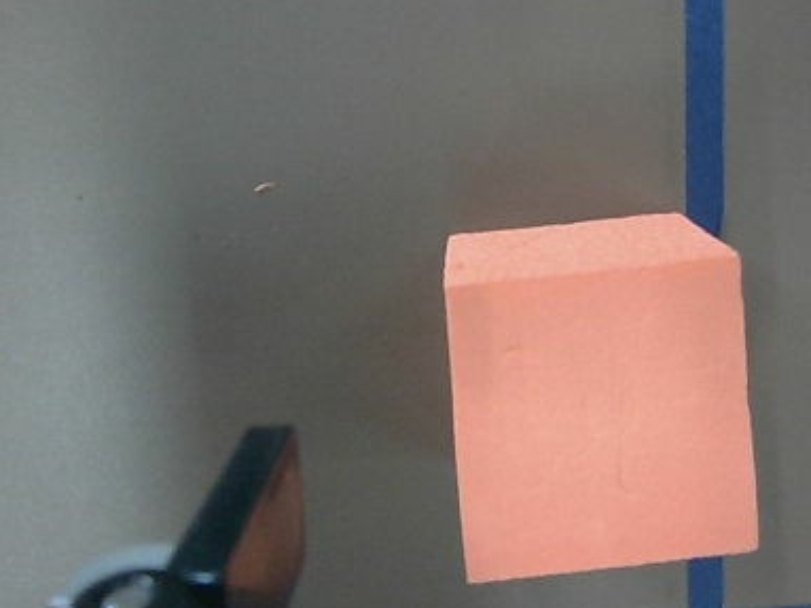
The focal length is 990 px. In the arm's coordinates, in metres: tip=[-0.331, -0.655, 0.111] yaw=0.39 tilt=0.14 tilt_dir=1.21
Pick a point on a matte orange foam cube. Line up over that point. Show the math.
Matte orange foam cube: pixel (598, 331)
Spot straight below the gripper: (568, 387)
Offset right in the image: about 0.006 m
Offset up in the image: about 0.010 m
Image right, in the arm's axes = (cos(yaw), sin(yaw)) = (cos(0.39), sin(0.39)) = (0.925, 0.380)
Image up, in the arm's axes = (-sin(yaw), cos(yaw)) = (-0.380, 0.925)
Move = offset right * image right + offset up * image up = 0.006 * (0.925, 0.380) + 0.010 * (-0.380, 0.925) = (0.002, 0.012) m
New position = tip + move = (-0.331, -0.655) + (0.002, 0.012) = (-0.329, -0.643) m
Distance to move = sqrt(0.002^2 + 0.012^2) = 0.012 m
Lined up before moving (within 0.02 m)? 0.012 < 0.02, so yes
